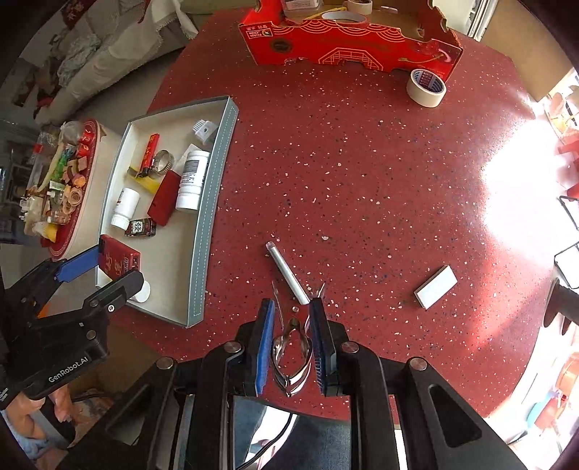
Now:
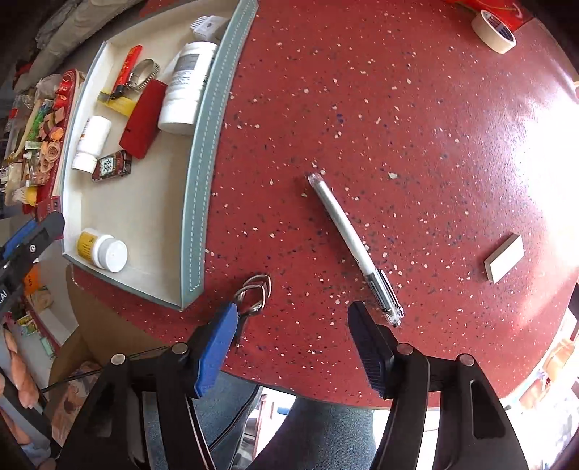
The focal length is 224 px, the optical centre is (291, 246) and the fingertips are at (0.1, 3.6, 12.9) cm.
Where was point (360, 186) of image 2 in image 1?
[302, 247]
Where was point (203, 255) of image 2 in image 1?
[203, 294]
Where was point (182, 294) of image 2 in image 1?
[188, 317]
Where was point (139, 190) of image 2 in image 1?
[161, 248]
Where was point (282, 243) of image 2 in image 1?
[253, 287]
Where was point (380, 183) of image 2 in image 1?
[316, 244]
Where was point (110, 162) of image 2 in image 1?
[140, 225]
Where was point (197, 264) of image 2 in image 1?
[199, 299]
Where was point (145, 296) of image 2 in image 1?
[161, 318]
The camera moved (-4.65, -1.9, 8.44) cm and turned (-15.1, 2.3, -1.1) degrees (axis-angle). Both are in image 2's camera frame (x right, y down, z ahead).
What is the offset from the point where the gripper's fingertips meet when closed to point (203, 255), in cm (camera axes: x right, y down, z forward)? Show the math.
Same point in image 1: (203, 294)
Lens distortion: too large to triangulate
Depth ~ 17.2 cm
Right of the camera ~ -7.2 cm
Down from the camera ~ 0.7 cm
From the fingertips = (right, down, depth) - fingertips = (-7.2, 0.7, 17.2) - (0.1, 3.6, 12.9) = (-7.3, -2.9, 4.3) cm
Is that point where the fingertips would close? no
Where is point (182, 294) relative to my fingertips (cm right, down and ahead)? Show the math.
Same point in image 1: (188, 317)
Lens distortion: too large to triangulate
Depth ~ 14.5 cm
Right of the camera ~ -7.9 cm
Down from the camera ~ 3.4 cm
From the fingertips = (right, down, depth) - fingertips = (-7.9, 3.4, 14.5) - (0.1, 3.6, 12.9) = (-8.0, -0.2, 1.6) cm
Is that point where the fingertips would close? no
